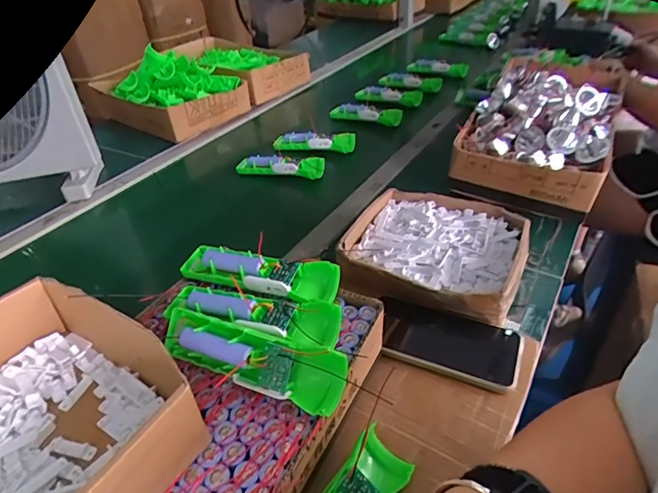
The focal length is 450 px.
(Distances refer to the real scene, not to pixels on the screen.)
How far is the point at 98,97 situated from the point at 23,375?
945 mm

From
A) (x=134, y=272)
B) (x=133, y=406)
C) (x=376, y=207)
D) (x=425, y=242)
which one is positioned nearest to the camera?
(x=133, y=406)

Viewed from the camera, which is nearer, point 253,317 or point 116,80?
point 253,317

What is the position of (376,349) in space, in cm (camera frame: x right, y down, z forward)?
(4.6, 10.0, 43.7)

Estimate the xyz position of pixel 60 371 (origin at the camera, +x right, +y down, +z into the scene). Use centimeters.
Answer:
(-22.6, 10.5, 38.0)

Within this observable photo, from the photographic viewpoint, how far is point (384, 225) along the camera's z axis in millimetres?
625

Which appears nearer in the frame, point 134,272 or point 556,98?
point 556,98

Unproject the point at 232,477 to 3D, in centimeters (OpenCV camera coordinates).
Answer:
(-6.9, 16.4, 32.0)

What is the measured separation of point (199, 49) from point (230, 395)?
1.329 metres

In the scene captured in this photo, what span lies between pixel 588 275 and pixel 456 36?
3.164ft

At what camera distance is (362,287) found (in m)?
0.561

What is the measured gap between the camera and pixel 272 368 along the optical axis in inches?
13.99

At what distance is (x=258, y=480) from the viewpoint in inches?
12.54

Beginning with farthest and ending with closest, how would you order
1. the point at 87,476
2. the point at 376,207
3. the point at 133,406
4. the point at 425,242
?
the point at 376,207, the point at 425,242, the point at 133,406, the point at 87,476

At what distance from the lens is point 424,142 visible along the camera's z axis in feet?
2.980

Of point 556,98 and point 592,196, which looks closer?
point 592,196

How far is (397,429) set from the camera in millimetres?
418

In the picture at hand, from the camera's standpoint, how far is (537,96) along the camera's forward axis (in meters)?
0.715

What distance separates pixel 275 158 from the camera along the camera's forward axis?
0.823 meters

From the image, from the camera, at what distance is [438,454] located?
15.62 inches

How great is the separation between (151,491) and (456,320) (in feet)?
1.153

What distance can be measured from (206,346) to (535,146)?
0.577m

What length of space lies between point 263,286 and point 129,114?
2.645 ft
